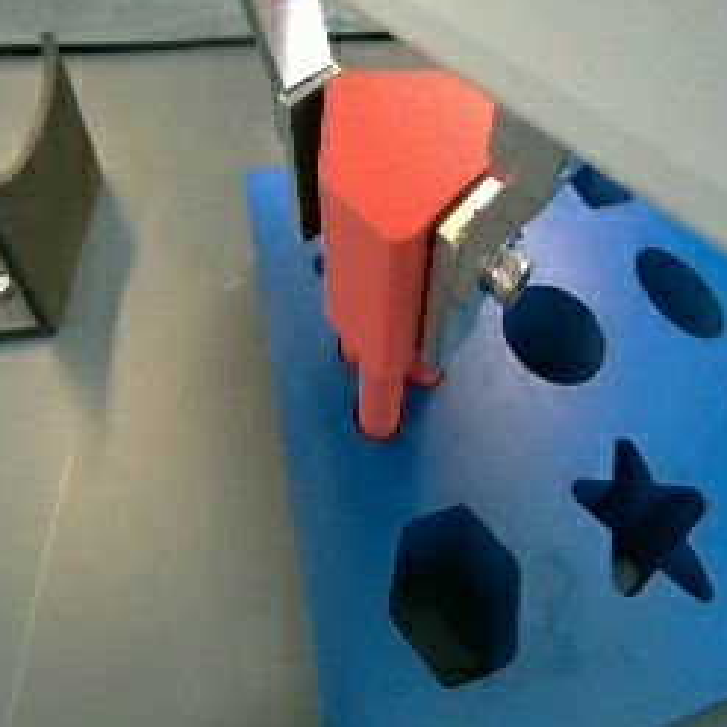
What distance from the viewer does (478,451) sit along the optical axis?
0.553 ft

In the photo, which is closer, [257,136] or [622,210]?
[622,210]

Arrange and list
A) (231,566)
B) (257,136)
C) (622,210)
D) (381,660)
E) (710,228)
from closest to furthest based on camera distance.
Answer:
1. (710,228)
2. (381,660)
3. (231,566)
4. (622,210)
5. (257,136)

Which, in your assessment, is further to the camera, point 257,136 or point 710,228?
point 257,136

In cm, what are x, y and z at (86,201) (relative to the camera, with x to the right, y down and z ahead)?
(-18.5, -8.1, 30.1)

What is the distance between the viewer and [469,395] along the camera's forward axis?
0.18 m

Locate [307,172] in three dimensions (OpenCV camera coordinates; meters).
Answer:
(-0.018, -0.047, 0.149)

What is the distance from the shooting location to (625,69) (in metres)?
0.06

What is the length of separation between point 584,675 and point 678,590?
0.133 feet

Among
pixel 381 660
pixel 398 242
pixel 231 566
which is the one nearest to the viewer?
pixel 398 242

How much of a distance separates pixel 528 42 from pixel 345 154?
0.06m

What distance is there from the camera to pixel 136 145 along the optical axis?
347 mm

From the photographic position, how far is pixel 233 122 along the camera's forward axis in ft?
1.20

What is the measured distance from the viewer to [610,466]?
167mm

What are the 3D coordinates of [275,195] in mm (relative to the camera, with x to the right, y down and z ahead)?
(-46, -66, 238)

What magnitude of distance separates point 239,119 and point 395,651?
0.33m

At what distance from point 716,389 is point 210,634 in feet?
0.71

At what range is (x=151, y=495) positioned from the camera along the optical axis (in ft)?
0.69

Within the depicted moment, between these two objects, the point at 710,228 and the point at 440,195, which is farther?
the point at 440,195

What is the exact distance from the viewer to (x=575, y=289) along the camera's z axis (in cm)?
21.0

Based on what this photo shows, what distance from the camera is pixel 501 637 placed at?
156mm

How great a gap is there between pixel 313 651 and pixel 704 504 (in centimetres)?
13.9

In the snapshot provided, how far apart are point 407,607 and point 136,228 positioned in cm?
24.9
